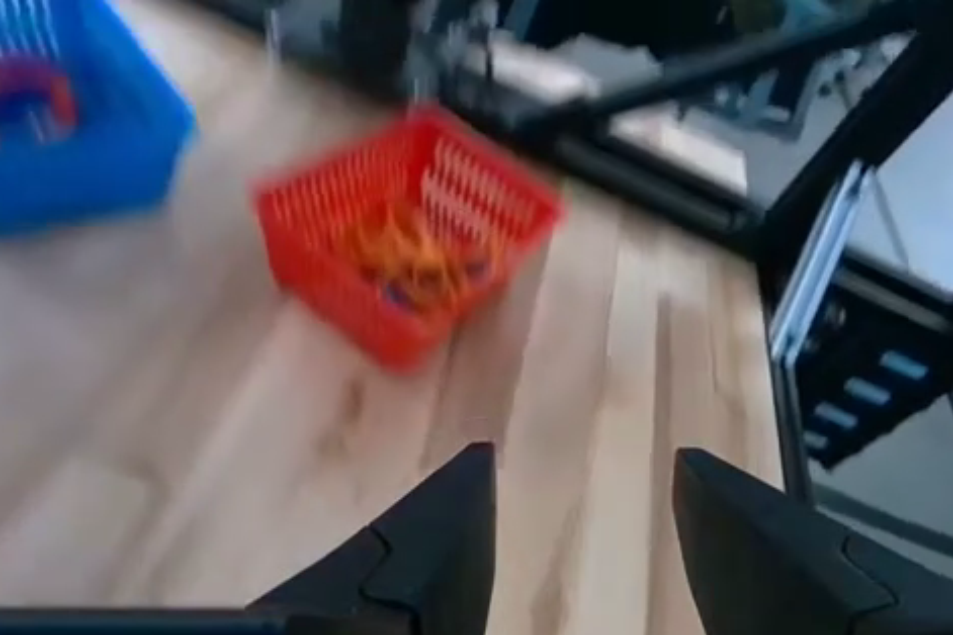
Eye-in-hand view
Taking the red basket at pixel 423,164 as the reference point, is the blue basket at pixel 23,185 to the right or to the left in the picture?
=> left
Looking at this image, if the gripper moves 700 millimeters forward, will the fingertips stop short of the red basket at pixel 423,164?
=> no
